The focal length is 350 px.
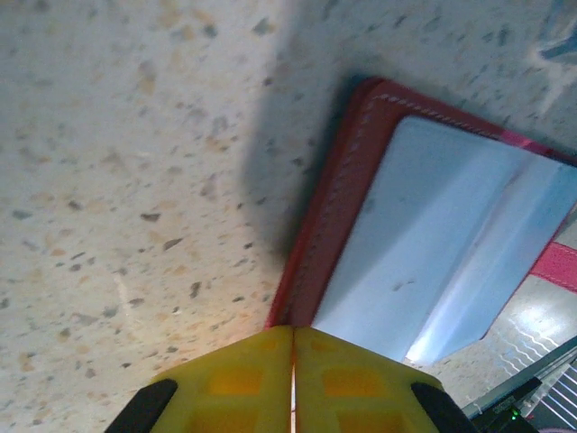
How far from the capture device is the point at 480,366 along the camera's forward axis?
0.263 meters

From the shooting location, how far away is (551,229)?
6.53 inches

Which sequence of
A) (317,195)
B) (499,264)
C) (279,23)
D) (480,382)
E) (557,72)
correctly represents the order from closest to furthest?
(279,23)
(317,195)
(557,72)
(499,264)
(480,382)

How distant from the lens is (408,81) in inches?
3.11

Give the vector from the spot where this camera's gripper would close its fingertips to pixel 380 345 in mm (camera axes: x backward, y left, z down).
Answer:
(-32, -32, 12)

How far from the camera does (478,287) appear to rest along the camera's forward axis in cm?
15.0

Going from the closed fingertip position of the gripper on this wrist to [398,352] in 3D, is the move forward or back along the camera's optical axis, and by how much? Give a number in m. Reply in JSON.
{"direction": "forward", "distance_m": 0.043}

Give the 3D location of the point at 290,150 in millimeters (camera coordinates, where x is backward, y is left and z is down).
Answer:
(-72, 0, -13)

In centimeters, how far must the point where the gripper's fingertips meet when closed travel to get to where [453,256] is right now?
6.7

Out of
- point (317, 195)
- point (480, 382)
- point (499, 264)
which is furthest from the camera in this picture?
point (480, 382)

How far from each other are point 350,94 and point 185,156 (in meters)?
0.036

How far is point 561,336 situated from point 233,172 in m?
0.486

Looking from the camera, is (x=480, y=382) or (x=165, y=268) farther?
(x=480, y=382)

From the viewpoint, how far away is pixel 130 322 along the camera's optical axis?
7.3 centimetres

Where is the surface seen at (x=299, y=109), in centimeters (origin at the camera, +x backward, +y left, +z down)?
(-6.8, -0.2, -2.1)

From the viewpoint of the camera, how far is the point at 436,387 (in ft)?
0.199

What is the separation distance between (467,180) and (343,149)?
0.171 feet

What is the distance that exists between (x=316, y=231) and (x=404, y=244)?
0.110ft

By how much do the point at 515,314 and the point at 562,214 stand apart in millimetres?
104

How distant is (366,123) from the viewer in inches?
2.86

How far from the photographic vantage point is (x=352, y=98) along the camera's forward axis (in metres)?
0.072

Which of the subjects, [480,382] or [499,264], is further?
[480,382]

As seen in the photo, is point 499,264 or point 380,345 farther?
point 499,264

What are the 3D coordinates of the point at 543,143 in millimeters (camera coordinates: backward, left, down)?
(-129, -94, -27)

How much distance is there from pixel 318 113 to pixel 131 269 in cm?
4.8

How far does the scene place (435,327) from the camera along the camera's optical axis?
0.145m

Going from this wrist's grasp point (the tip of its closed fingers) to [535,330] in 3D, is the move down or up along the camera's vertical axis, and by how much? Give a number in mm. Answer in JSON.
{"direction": "down", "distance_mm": 65}
